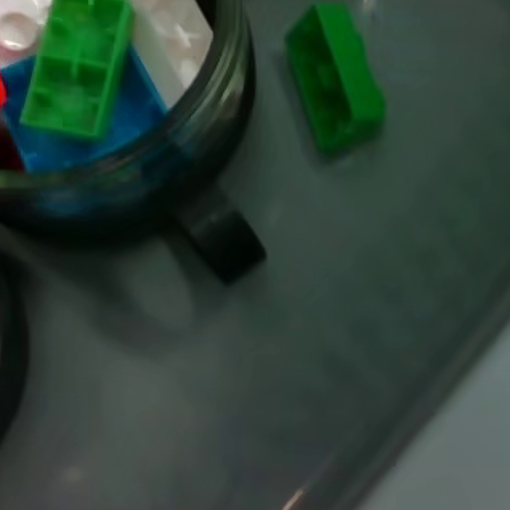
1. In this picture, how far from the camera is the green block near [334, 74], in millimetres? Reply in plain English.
The green block near [334, 74] sits 226 millimetres from the camera.
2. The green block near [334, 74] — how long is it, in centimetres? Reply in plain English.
Measured along its longest side, the green block near [334, 74] is about 3.3 centimetres.
